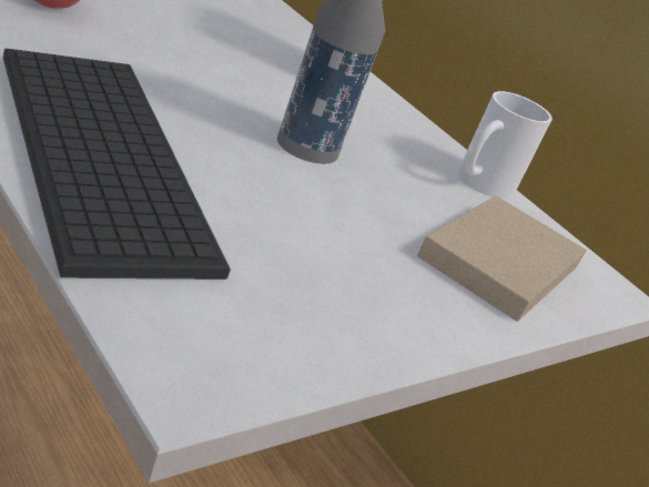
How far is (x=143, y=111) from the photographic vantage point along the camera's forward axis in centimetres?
84.8

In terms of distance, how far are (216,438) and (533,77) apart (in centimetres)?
96.0

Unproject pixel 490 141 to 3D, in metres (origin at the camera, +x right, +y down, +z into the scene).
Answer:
(0.183, -0.112, 0.958)

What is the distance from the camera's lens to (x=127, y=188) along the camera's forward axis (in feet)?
2.384

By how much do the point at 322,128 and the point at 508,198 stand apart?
247mm

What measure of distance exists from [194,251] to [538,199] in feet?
2.637

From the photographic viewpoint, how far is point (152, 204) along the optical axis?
71.8 cm

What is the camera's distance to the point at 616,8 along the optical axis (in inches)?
48.05

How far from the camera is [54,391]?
5.086 feet

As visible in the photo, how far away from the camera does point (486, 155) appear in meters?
0.965

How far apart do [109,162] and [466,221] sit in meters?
0.347

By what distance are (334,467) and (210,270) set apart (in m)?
1.023

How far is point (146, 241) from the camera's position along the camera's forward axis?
2.204 feet

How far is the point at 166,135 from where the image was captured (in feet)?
2.816

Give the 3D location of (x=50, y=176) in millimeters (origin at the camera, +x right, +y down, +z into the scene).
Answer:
(-223, -54, 707)

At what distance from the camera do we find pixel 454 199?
37.33 inches

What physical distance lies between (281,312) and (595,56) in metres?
0.784

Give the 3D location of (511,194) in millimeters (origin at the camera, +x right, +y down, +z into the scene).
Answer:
(215, -56, 996)
